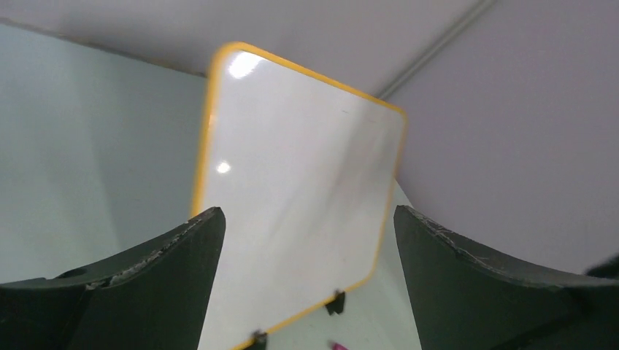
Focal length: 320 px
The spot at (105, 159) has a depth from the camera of 36 cm.
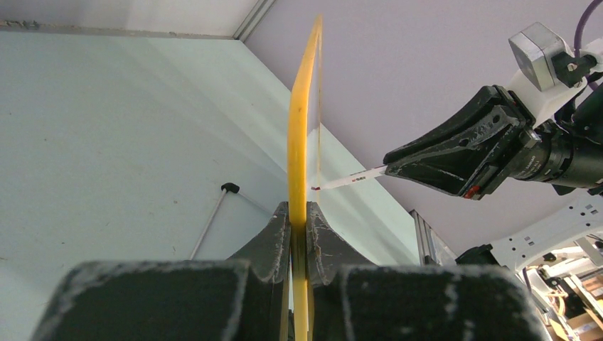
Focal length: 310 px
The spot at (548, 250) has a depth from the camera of 53 cm.
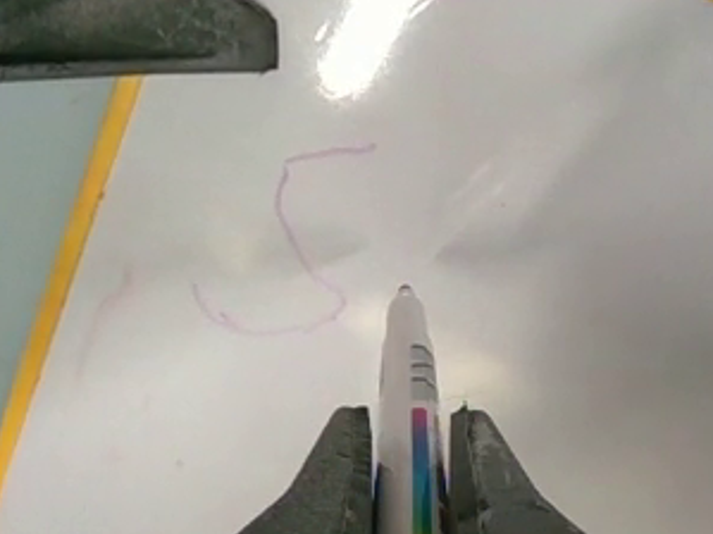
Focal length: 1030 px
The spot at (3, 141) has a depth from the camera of 43 cm.
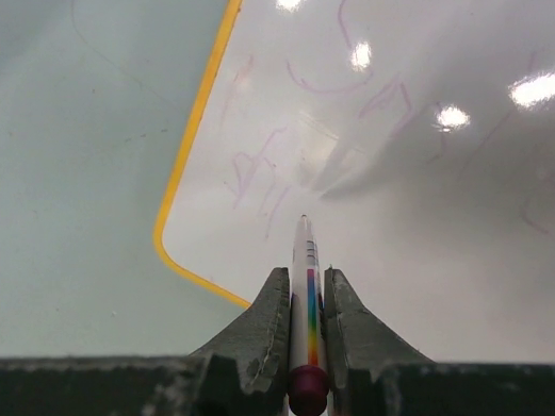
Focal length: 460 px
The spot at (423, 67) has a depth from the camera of 20 cm.
